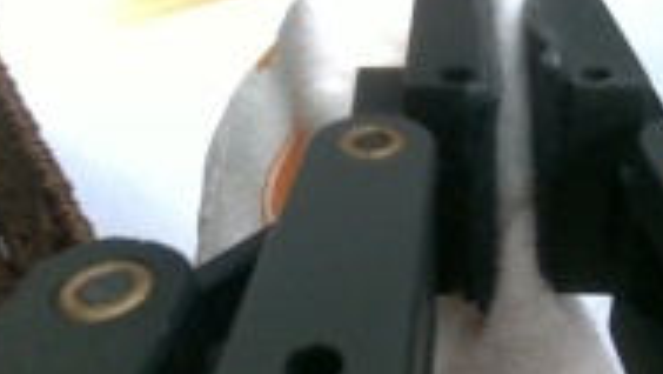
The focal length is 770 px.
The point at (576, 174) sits 8.8 centimetres from the camera.
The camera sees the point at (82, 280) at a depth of 6.8 centimetres.
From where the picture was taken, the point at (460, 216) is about 8.9 centimetres away.
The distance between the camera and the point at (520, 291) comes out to 9.5 centimetres.
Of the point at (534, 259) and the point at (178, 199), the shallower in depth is the point at (534, 259).
